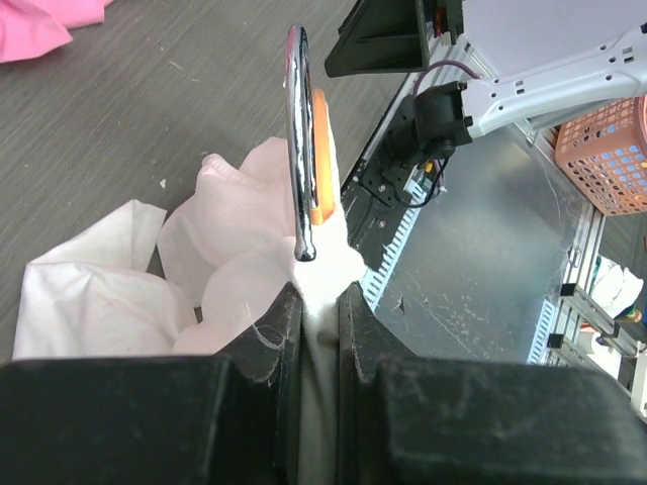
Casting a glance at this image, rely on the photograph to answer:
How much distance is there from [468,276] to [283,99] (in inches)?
16.34

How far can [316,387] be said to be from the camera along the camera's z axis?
4.53 inches

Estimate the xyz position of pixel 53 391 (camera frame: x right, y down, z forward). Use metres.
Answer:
(-0.023, 0.012, 0.033)

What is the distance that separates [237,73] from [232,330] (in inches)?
16.78

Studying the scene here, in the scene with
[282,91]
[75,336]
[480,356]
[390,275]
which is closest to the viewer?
[75,336]

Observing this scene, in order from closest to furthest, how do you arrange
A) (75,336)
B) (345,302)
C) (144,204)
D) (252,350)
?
(252,350) < (345,302) < (75,336) < (144,204)

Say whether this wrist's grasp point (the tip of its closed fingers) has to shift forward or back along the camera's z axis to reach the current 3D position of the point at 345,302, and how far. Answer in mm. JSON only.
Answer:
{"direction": "back", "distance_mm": 31}

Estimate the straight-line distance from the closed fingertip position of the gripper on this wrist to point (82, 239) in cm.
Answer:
36.0

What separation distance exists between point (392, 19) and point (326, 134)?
0.162m

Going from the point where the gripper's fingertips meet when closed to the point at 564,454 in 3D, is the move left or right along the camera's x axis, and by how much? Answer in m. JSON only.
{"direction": "right", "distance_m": 0.021}

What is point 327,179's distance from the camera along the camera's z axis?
0.497 ft

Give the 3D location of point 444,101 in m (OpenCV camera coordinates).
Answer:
(0.154, -0.182, 0.504)

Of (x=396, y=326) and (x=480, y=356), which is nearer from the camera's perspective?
(x=396, y=326)

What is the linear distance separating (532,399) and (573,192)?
0.998 m

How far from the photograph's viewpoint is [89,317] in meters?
0.393

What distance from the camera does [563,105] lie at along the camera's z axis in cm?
45.9

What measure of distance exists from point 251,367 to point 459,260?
646mm

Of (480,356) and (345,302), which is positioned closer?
(345,302)

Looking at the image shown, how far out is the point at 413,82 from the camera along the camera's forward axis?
68.3cm

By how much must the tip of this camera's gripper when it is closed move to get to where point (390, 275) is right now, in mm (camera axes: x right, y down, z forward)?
(103, 30, 448)

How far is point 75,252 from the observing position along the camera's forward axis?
404mm

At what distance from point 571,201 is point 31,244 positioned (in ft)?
3.145

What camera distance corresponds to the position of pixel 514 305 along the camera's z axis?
2.357 ft

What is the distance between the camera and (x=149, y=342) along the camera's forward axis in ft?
1.284

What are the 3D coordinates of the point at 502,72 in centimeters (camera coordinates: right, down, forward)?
(35.7, -34.3, 78.3)

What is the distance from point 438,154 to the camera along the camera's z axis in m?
0.540

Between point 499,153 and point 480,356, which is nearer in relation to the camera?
point 480,356
